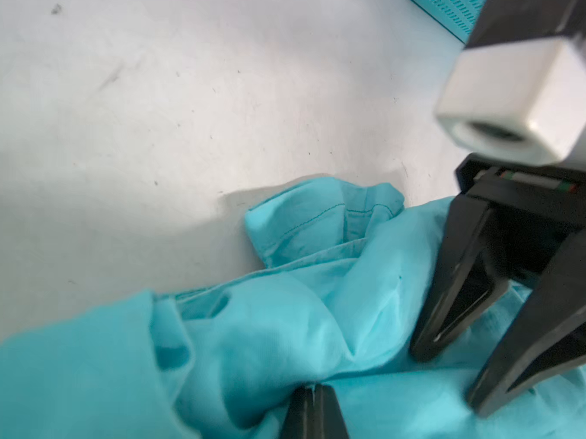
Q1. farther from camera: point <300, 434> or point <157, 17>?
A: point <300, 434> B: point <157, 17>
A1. B

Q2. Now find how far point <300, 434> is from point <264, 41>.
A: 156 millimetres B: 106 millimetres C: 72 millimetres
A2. A

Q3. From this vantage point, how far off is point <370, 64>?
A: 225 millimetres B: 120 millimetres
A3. A

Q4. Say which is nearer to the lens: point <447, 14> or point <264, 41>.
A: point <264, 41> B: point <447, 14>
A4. A

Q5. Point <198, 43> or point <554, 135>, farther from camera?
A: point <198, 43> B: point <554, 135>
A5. A

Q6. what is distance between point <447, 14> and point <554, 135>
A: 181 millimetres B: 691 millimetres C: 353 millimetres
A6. C

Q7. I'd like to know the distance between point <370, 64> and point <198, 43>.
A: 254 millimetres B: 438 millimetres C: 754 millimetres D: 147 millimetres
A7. D

